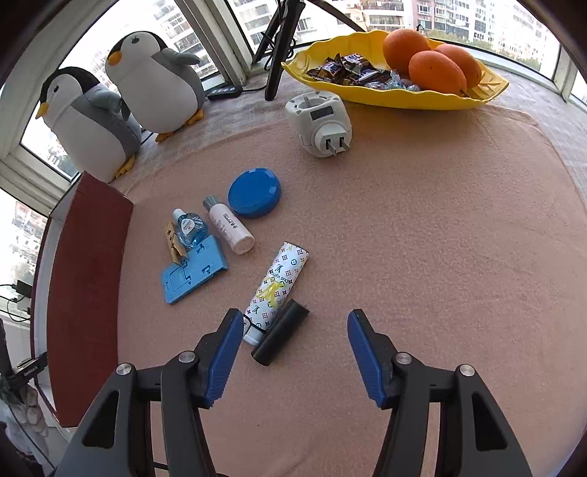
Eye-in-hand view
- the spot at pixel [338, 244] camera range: 6.8 in.
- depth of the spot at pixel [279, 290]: 6.4 in.
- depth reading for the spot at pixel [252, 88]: 11.6 in.
